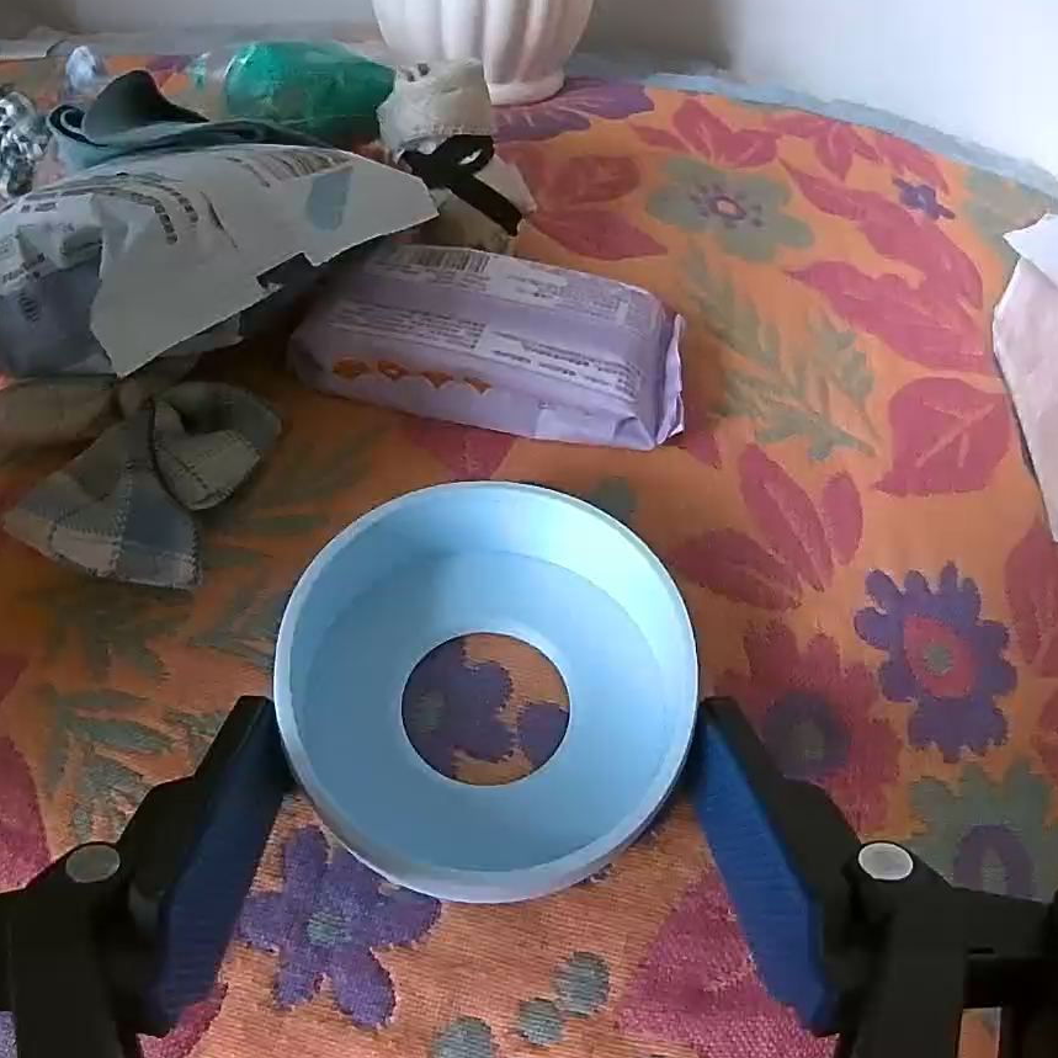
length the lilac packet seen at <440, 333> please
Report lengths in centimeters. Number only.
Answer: 8.1
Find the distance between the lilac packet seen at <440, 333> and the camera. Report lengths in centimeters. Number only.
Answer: 15.5
